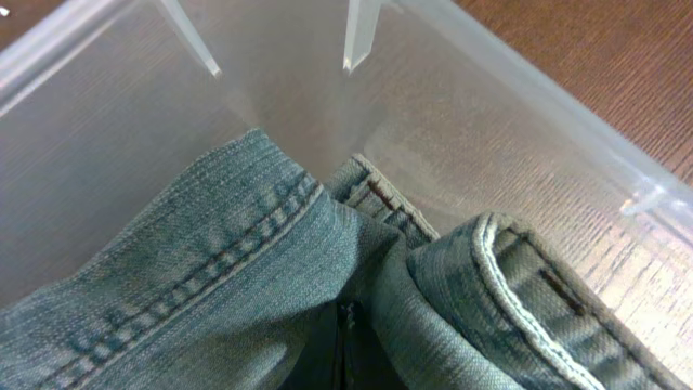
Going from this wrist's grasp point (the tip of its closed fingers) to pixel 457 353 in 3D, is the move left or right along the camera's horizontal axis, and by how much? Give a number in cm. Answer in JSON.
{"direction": "right", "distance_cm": 2.4}

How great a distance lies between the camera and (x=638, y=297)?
0.18m

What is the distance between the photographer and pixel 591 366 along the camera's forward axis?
7.4 cm

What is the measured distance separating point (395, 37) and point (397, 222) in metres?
0.15

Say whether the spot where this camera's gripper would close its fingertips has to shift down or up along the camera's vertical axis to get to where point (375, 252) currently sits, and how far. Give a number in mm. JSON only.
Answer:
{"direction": "up", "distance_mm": 18}

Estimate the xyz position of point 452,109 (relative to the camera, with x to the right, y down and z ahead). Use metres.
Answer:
(0.061, -0.050, 0.205)

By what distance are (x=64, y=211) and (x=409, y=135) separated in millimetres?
195

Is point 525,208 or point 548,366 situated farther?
point 525,208

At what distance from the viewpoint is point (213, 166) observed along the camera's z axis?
81 millimetres

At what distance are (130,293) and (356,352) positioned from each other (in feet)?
0.18

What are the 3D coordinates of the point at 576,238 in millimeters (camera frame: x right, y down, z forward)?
(124, 23, 190)

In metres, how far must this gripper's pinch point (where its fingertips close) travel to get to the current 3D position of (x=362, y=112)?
0.14

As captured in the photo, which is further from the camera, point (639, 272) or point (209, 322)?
point (639, 272)

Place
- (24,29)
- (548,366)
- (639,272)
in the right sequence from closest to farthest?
(548,366) < (639,272) < (24,29)

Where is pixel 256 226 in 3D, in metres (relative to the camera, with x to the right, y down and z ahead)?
(-0.022, 0.007, 0.083)

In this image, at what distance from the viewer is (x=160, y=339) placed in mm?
83

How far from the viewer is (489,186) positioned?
0.20m

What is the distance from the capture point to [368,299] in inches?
3.79

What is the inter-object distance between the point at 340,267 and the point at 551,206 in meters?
0.15

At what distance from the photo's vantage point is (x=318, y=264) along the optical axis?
90 mm

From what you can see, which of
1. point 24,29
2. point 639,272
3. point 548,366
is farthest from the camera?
point 24,29

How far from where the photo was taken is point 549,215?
192 mm

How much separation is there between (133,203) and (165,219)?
0.13 m

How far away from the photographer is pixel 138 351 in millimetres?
82

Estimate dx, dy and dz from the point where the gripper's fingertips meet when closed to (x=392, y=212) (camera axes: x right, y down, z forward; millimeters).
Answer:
(14, -29, 11)

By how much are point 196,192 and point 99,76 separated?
0.603 feet
